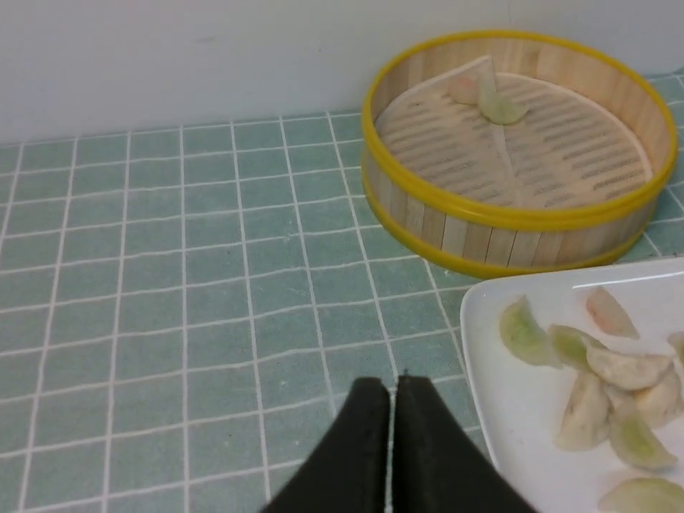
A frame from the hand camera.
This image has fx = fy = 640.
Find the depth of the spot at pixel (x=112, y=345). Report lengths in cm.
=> 46.4
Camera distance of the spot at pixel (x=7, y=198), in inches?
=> 22.4
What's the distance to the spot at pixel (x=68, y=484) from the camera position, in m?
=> 0.397
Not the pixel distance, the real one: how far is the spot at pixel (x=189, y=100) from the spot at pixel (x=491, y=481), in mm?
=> 592
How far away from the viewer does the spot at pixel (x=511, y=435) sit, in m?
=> 0.405
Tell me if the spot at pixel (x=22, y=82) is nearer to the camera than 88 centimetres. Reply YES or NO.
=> YES
